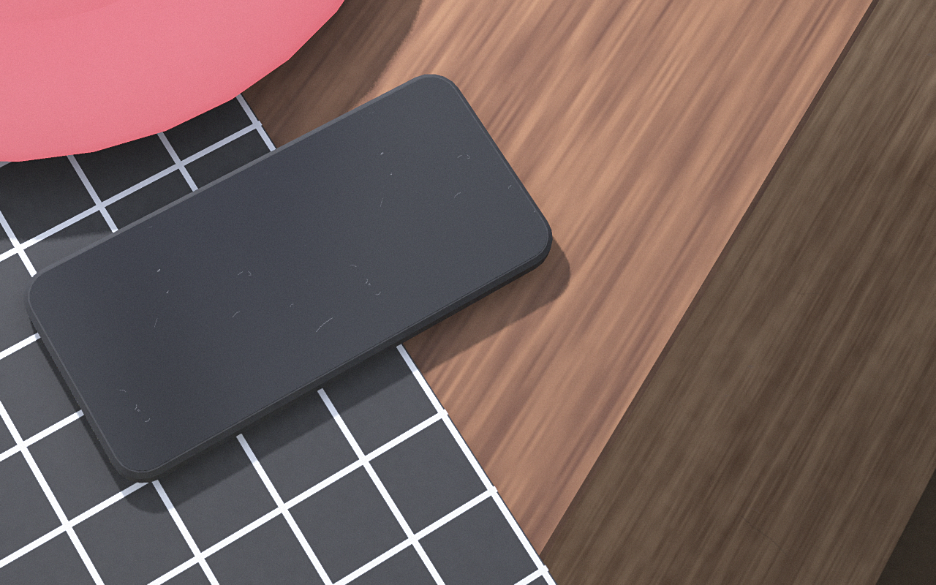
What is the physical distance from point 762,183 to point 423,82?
4.45 inches

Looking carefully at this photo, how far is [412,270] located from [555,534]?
90 mm

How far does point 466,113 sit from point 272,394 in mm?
109

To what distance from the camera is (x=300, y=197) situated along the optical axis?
0.502m

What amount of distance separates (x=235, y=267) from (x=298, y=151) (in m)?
0.043

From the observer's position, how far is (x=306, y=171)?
0.505m

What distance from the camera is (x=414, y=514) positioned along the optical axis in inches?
18.92

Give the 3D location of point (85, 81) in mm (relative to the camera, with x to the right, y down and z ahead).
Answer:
(-117, -64, 504)

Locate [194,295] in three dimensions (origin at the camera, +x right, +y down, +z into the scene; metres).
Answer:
(-0.081, 0.001, 0.488)

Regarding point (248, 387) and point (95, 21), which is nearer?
point (248, 387)

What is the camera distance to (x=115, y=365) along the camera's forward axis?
479mm

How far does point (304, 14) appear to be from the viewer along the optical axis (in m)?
0.514

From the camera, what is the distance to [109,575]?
46.7 centimetres

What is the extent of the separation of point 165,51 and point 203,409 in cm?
11.4

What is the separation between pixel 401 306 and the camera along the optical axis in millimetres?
493

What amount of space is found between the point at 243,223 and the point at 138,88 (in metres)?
0.053

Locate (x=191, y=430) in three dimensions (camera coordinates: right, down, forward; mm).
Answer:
(-79, 40, 474)

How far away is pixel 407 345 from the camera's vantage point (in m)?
0.499

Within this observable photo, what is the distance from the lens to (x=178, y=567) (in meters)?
0.469
